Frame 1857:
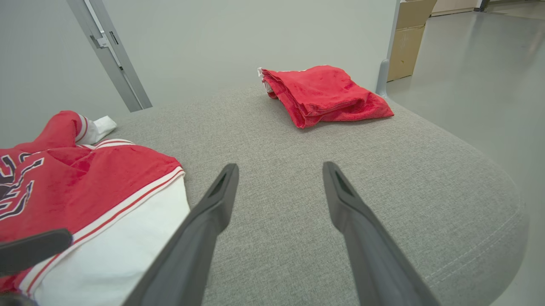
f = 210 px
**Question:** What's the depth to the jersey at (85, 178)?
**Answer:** around 22.8 cm

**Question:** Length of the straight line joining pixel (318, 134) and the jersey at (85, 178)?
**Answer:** around 28.4 cm

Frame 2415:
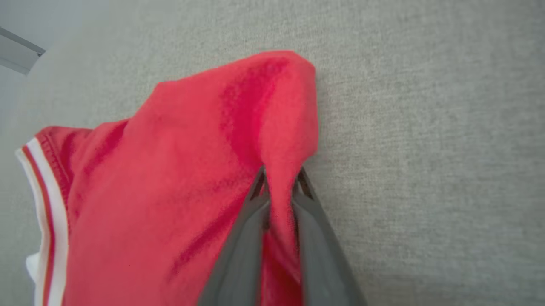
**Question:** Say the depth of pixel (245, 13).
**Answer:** around 15.8 cm

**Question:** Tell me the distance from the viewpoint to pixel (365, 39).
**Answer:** around 11.7 cm

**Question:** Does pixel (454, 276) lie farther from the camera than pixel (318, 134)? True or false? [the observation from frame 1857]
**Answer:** false

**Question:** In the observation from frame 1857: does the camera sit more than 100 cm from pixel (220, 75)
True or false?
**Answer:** false

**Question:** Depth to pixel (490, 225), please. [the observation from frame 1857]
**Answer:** around 18.9 cm

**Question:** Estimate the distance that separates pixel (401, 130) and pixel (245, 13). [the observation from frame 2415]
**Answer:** around 13.8 cm

